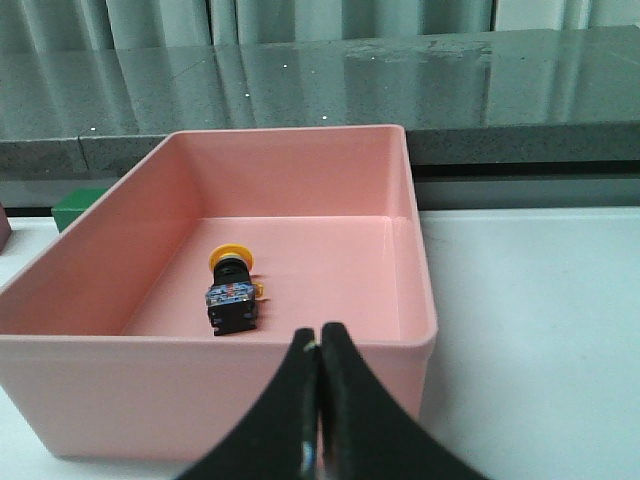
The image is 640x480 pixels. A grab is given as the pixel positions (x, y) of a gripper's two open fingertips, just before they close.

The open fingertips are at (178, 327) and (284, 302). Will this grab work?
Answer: Yes

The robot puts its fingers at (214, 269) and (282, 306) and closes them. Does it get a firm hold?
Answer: No

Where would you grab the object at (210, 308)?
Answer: [[202, 301], [266, 292]]

